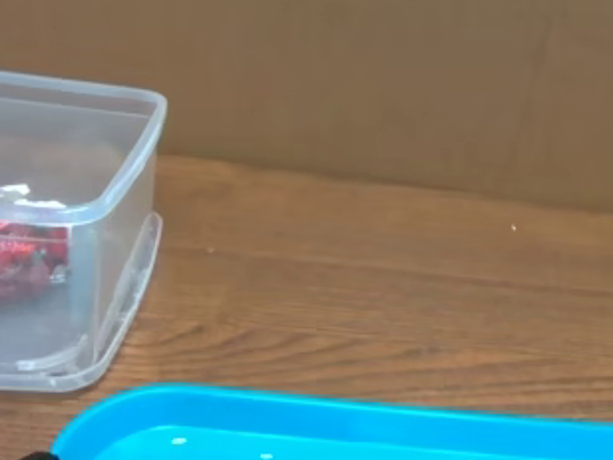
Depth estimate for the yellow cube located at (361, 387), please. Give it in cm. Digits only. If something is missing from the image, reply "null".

null

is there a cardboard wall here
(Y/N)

Y

